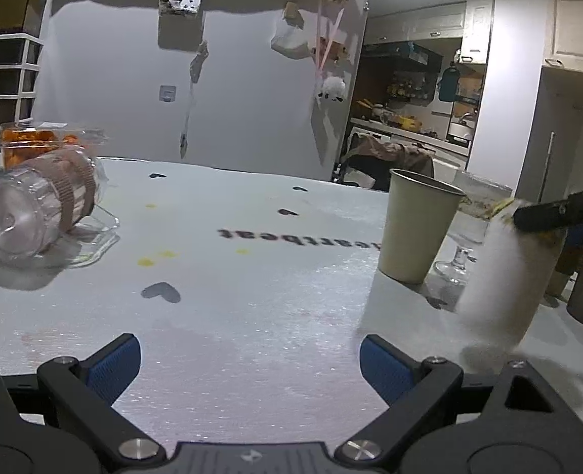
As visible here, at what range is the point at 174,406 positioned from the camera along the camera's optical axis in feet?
0.548

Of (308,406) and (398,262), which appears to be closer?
(308,406)

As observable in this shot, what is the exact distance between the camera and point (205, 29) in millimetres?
1143

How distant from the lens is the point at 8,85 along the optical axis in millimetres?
813

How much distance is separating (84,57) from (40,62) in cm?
16.3

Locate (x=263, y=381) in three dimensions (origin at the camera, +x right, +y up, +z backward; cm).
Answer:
(-1.4, -8.1, -20.3)

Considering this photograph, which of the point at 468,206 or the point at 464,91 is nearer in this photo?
the point at 468,206

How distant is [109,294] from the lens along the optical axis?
0.246m

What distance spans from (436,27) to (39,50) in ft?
8.680

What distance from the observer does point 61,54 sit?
1007 mm

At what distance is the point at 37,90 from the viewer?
3.343 ft

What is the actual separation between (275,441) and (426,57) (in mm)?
3424

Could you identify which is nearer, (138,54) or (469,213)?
(469,213)

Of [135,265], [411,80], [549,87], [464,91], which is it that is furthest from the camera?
[411,80]

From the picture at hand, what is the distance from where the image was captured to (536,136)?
169.0 cm

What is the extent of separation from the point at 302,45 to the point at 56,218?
1.239 metres

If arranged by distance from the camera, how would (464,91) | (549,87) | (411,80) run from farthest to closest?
(411,80), (464,91), (549,87)

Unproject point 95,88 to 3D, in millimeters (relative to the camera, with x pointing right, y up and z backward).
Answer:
(-653, 517, -1098)

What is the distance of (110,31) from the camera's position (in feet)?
3.402

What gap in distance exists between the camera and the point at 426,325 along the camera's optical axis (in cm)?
30.8

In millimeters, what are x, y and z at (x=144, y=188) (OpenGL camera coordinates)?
(-212, 72, -518)

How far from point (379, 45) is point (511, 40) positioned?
1662 mm

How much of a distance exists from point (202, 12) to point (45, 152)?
0.933 meters
